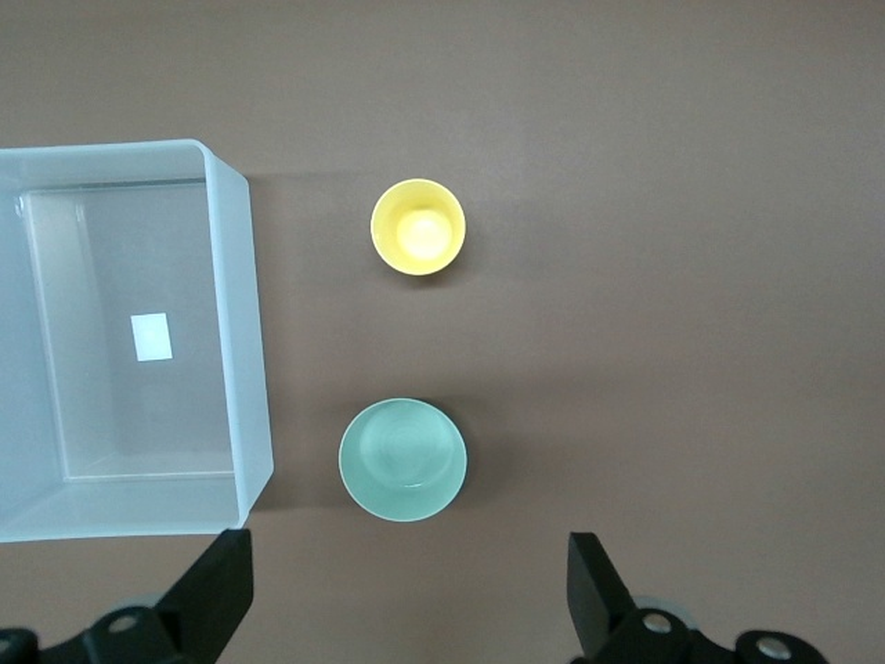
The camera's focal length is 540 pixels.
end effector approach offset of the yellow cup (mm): 360
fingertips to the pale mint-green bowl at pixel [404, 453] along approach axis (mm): 374
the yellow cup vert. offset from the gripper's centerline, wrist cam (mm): up 136
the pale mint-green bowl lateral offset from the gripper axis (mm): left 33
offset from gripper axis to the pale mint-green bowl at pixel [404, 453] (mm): left 33; down 88
